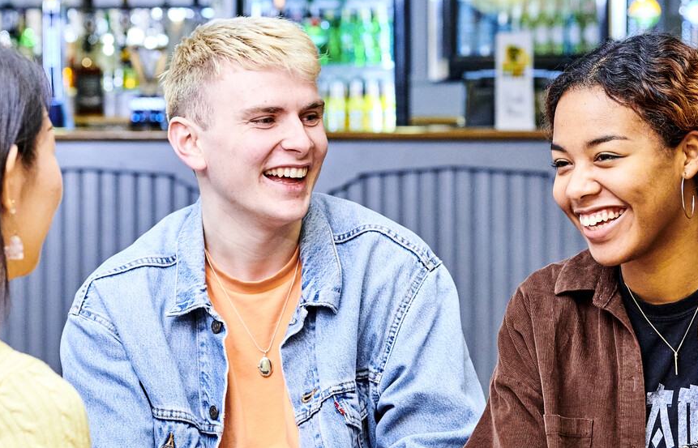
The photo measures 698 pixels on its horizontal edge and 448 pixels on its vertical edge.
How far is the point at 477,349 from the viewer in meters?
5.12

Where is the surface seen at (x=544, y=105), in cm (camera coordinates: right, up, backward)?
(29, 18, -221)

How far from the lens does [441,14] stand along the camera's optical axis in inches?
294

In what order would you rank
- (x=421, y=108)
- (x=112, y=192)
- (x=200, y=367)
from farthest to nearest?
(x=421, y=108)
(x=112, y=192)
(x=200, y=367)

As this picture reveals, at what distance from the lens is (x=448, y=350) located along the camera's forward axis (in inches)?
90.0

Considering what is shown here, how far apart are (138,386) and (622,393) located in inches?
28.0

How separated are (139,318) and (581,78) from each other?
75 centimetres

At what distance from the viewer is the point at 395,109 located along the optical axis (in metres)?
7.35

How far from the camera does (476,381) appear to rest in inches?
93.3

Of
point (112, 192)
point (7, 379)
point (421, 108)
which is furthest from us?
point (421, 108)

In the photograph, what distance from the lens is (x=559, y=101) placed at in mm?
2092

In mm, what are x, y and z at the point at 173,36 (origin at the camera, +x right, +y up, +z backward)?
(-850, 904, -7104)

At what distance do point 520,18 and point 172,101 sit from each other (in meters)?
5.30

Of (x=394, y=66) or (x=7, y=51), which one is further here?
(x=394, y=66)

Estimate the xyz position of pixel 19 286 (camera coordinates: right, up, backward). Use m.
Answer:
(-1.15, -0.22, -5.11)

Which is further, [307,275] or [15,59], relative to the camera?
[307,275]

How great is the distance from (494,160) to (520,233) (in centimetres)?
27

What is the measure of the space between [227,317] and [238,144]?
0.27 meters

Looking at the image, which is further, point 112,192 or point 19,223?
point 112,192

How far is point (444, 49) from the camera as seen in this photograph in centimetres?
746

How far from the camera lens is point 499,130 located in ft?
17.1

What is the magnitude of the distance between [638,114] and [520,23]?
563 cm

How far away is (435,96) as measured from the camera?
7.46 m
